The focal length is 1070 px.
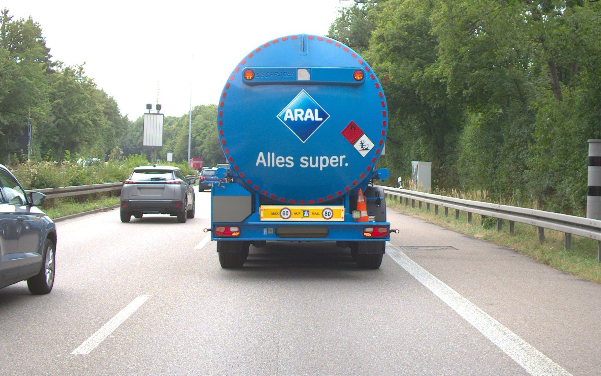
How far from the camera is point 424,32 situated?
1632 inches

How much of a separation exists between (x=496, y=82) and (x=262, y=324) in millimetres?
27086

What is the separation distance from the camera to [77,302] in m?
12.3

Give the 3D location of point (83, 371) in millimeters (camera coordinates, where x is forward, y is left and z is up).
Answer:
(8214, 1649, -1425)

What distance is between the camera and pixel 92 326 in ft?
34.2

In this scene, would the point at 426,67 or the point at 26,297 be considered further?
the point at 426,67

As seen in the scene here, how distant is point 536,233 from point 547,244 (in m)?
2.57

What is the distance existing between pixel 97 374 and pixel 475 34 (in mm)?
30564

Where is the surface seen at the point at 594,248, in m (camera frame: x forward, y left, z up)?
(19.34, -5.33, -1.15)

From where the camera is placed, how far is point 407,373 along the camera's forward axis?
8105mm

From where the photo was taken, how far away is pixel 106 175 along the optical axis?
1603 inches

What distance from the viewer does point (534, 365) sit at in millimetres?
8546

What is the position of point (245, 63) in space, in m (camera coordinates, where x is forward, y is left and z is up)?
(14.13, 0.70, 1.58)

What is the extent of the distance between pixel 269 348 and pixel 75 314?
9.28 ft

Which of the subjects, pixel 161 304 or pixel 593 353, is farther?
pixel 161 304

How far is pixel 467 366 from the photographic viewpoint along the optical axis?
8.51 metres

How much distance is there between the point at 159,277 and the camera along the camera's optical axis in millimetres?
15224

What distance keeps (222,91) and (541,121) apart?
23.0m

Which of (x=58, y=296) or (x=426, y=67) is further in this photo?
(x=426, y=67)

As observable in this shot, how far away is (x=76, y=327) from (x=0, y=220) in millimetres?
1270

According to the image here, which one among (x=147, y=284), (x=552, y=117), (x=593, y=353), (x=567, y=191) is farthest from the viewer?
(x=552, y=117)

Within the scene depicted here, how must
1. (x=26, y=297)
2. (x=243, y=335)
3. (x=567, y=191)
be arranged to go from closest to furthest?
1. (x=243, y=335)
2. (x=26, y=297)
3. (x=567, y=191)

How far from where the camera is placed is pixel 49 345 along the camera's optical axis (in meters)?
9.23
